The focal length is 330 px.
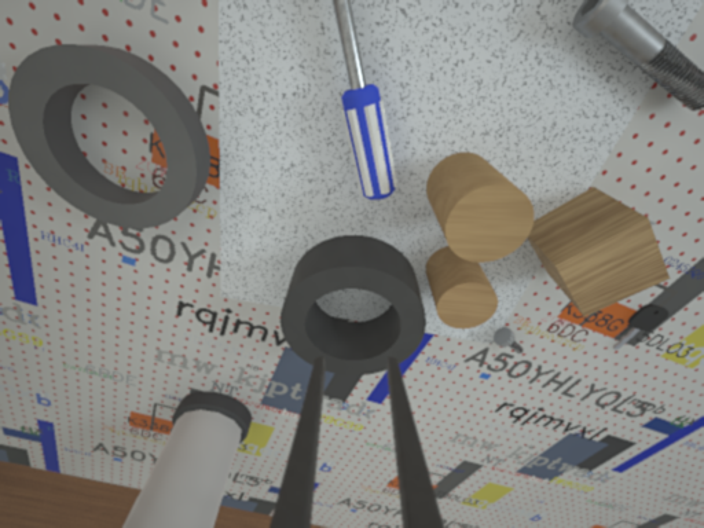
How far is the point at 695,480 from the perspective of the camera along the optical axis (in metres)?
0.465

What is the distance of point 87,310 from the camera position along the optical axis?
32.3 centimetres

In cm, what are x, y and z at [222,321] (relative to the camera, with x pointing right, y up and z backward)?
(-12.8, -5.6, -32.6)

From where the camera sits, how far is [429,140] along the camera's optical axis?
0.229 metres

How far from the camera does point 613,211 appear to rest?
0.709ft

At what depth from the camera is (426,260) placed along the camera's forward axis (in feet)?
0.924

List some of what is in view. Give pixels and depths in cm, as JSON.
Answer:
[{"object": "block", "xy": [598, 250], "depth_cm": 20.9}, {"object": "bolt", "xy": [642, 48], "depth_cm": 18.2}, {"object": "screwdriver", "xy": [365, 116], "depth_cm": 19.9}, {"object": "cylinder", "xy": [479, 208], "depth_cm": 18.2}]

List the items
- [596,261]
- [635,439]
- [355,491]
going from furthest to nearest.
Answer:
[355,491] > [635,439] > [596,261]

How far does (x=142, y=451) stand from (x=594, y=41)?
25.53 inches

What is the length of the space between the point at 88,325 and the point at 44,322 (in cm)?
4.4

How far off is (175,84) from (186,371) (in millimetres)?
292

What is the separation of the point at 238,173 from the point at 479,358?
290mm

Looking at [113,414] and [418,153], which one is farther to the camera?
[113,414]

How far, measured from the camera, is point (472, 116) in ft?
0.722

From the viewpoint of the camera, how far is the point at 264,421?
0.416 metres

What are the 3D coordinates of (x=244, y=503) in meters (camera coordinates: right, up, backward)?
(-0.178, -0.395, -0.543)

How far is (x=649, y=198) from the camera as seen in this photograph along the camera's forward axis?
247mm

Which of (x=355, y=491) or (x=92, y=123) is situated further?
(x=355, y=491)
